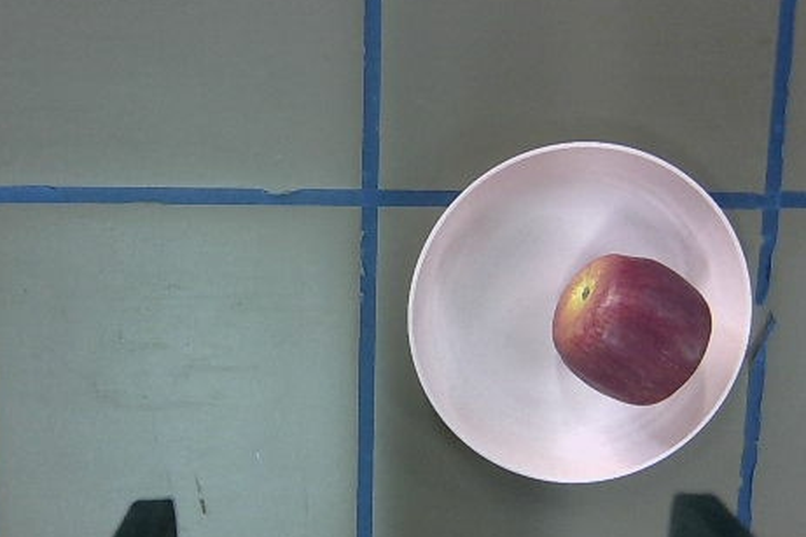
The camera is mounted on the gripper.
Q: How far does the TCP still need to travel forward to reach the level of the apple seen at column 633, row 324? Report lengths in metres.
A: 0.262 meters
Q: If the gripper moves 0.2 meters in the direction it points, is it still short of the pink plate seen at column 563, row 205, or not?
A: yep
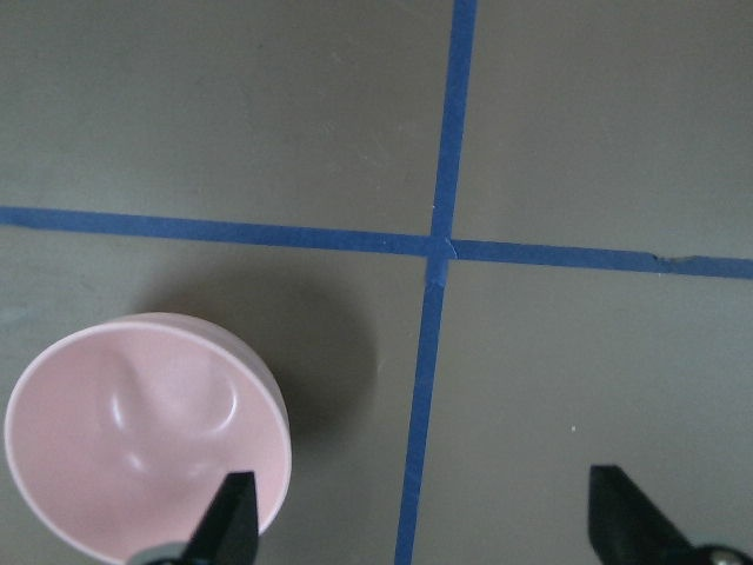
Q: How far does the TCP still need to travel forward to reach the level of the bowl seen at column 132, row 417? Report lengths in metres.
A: 0.117 meters
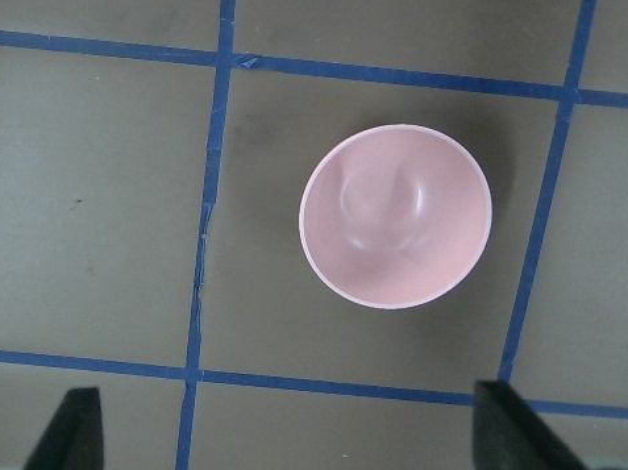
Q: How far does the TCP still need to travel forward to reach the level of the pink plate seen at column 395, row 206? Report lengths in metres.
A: 0.275 meters
